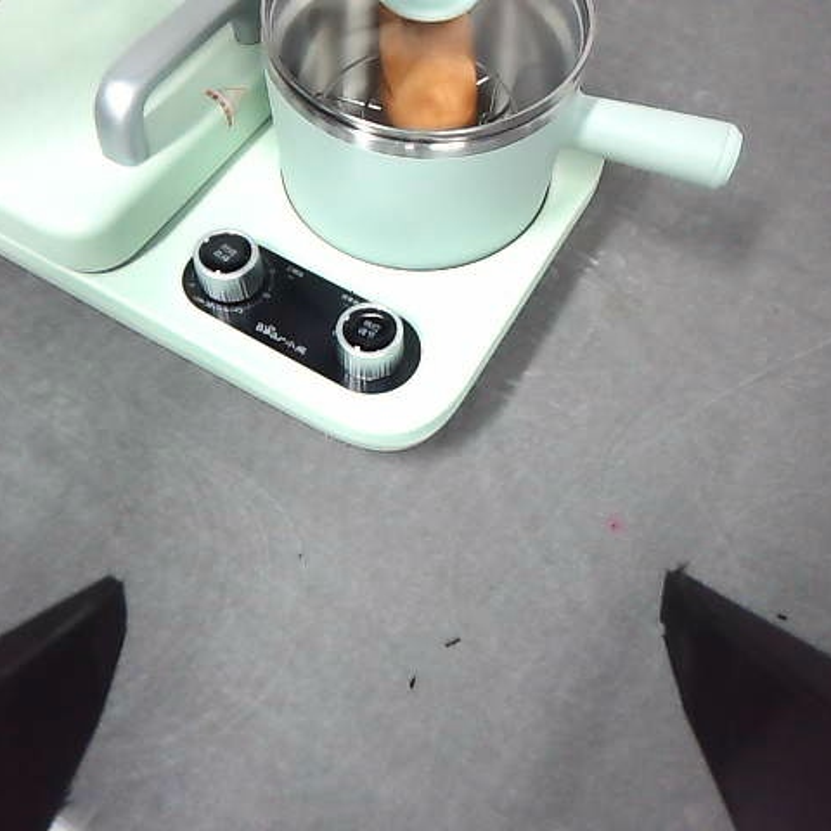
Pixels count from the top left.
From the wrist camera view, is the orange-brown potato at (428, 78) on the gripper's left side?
no

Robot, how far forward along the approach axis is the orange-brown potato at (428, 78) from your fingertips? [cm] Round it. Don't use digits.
thirty-one centimetres

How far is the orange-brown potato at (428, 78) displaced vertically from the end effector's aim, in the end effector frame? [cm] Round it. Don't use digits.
nine centimetres up

